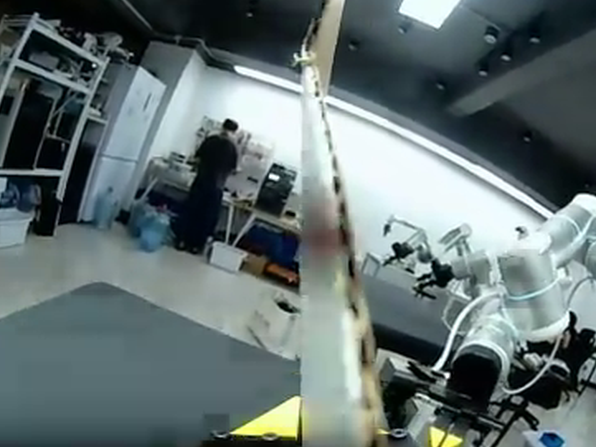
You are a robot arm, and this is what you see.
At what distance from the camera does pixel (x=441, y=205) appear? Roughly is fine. 4.78 meters.
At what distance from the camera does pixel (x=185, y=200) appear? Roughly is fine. 4.20 meters.
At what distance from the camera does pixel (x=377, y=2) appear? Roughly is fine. 2.98 meters.
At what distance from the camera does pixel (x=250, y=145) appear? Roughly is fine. 4.88 meters.
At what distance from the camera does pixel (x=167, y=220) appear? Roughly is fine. 3.62 meters.
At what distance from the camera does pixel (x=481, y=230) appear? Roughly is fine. 4.76 meters.
